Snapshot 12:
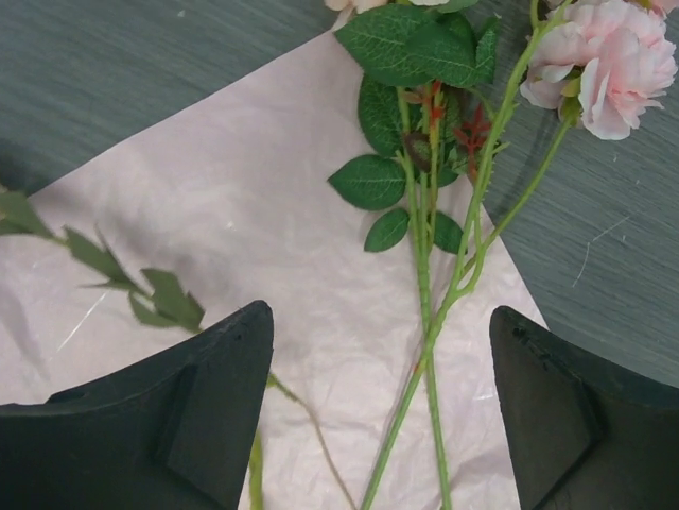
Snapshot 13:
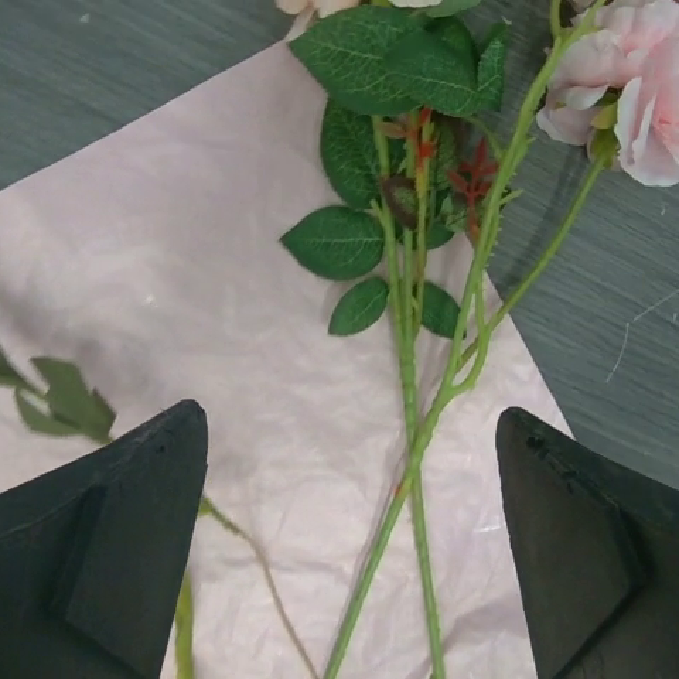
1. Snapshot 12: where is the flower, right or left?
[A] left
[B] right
[B] right
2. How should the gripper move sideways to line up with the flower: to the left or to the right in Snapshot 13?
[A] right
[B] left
[A] right
